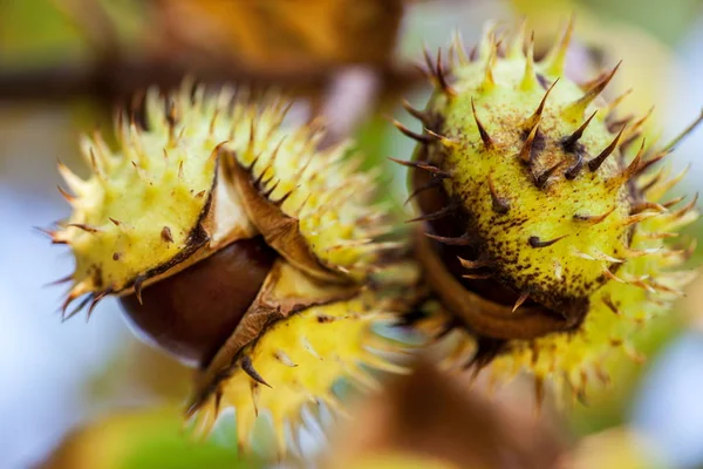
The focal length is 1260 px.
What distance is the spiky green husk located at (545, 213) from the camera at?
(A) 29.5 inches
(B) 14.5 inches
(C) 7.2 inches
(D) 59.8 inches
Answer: C
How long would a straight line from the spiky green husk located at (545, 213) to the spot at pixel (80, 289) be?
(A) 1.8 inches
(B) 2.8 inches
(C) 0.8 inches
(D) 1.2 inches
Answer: B
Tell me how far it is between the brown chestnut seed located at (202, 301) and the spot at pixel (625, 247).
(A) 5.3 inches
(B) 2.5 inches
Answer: B
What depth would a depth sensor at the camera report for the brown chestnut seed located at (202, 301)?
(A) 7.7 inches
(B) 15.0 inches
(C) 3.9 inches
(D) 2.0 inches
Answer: A
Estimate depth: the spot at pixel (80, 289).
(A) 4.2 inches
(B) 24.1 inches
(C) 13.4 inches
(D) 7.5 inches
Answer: D
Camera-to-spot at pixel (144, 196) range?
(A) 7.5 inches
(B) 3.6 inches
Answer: A
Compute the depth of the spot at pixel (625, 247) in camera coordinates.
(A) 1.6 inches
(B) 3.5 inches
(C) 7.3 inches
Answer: C
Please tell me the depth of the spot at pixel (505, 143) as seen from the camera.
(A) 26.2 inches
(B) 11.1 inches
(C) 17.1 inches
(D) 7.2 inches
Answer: D
